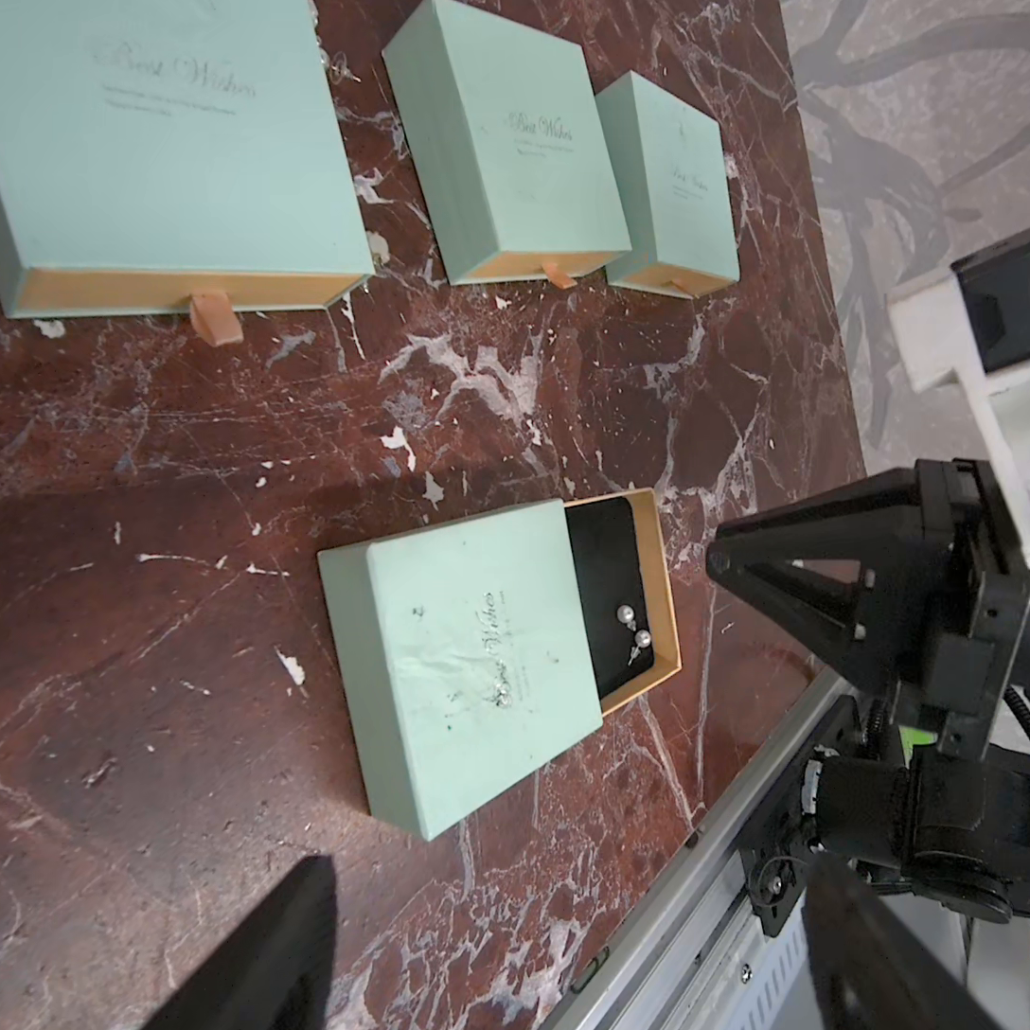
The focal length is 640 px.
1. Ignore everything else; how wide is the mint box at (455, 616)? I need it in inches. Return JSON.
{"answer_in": 3.8}
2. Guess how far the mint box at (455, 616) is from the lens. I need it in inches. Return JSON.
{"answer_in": 8.6}
